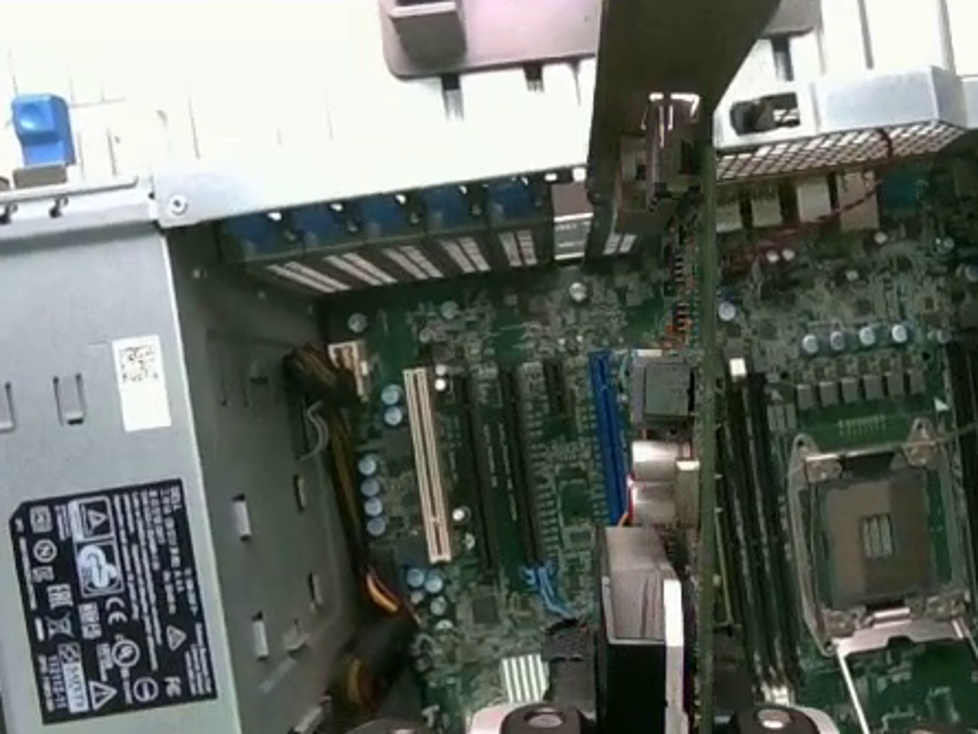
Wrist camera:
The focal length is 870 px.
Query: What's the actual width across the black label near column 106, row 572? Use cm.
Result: Approximately 4.9 centimeters.
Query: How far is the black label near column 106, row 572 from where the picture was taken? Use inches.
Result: Approximately 9.6 inches.
